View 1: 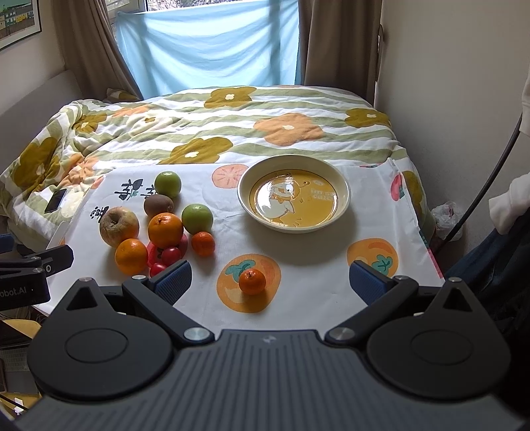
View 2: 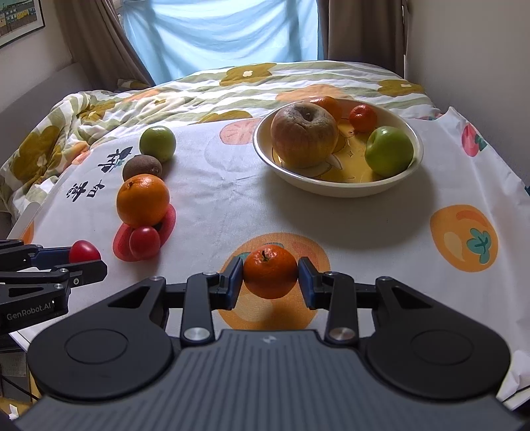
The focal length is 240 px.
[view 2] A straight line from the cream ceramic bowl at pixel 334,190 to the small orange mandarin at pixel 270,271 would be 0.11m long.
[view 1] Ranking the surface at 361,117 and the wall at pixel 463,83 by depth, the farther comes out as the surface at 361,117.
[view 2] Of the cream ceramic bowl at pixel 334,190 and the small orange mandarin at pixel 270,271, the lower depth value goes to the small orange mandarin.
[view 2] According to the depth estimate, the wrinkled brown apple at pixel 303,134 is 0.23m from the camera.
